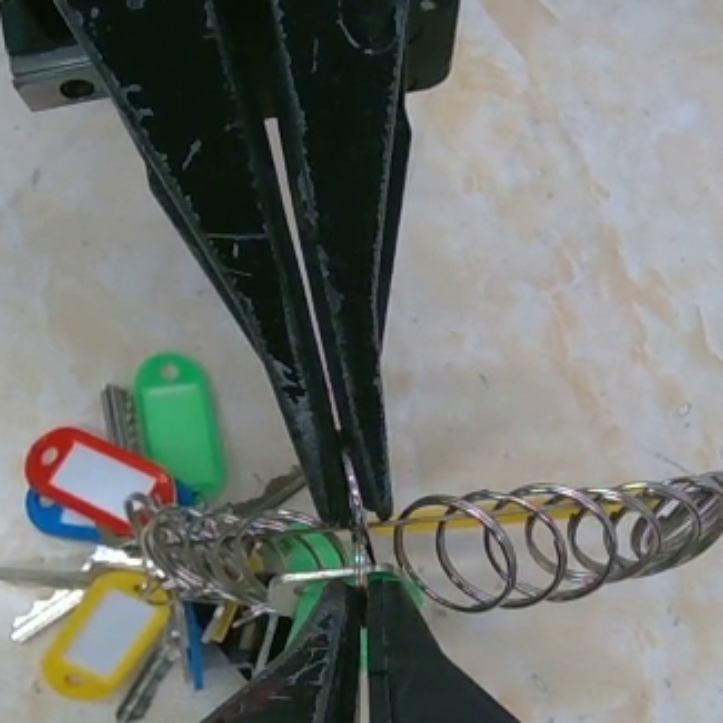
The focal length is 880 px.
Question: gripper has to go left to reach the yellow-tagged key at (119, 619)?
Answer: yes

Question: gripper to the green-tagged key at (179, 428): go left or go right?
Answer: left

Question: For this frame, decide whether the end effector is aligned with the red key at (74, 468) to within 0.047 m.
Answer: no

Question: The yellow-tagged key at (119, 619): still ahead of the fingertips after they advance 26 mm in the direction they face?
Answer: yes

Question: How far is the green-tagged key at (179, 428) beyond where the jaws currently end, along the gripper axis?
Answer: 10.0 cm

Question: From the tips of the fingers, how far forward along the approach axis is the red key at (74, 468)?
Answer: 8.3 cm

